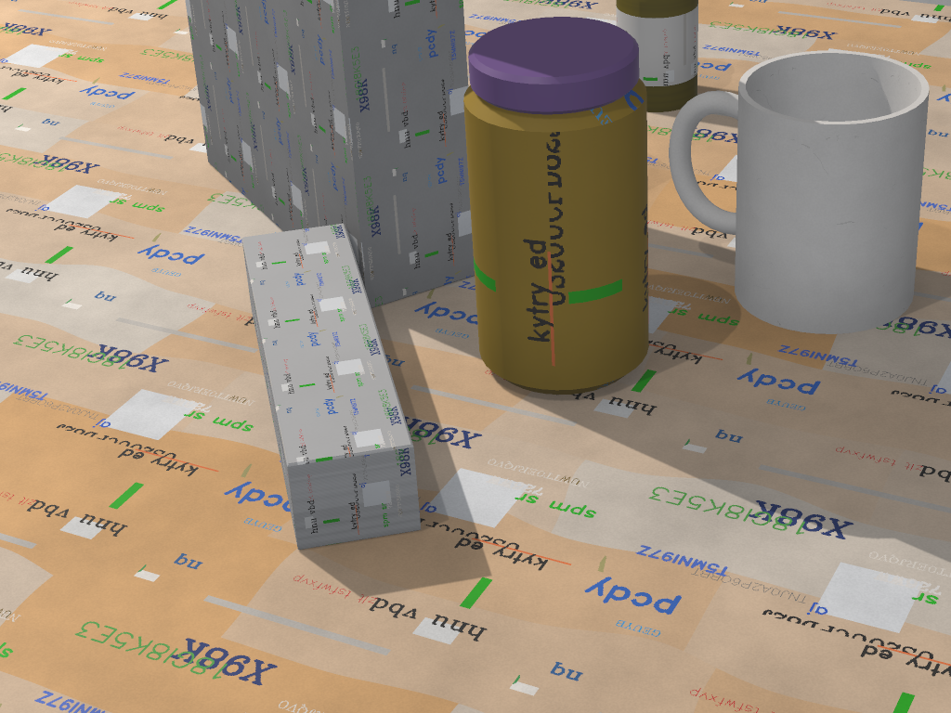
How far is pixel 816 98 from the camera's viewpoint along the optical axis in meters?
0.816

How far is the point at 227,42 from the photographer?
2.920 ft

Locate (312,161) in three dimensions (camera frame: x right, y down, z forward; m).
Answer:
(-0.073, -0.088, 0.836)

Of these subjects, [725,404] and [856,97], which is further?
[856,97]

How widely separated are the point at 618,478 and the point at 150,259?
289 mm

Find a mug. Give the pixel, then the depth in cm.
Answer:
(818, 187), 75.7 cm

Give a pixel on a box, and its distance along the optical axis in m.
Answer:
(330, 390), 0.702 m

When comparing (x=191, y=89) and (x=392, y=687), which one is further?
(x=191, y=89)

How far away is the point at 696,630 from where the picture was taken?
63.0 cm

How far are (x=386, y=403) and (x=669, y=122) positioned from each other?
13.96 inches

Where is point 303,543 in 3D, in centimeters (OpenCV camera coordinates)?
(-6.3, 6.8, 67.9)

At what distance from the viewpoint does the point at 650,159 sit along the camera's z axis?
94.9 cm

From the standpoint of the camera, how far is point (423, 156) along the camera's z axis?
81.0 centimetres

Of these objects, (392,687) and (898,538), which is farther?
(898,538)

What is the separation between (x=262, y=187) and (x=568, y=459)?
0.866ft

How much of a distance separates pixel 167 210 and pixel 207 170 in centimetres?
4.7

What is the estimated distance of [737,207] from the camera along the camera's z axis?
801mm

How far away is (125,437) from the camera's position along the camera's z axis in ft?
2.469

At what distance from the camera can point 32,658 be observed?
2.088ft
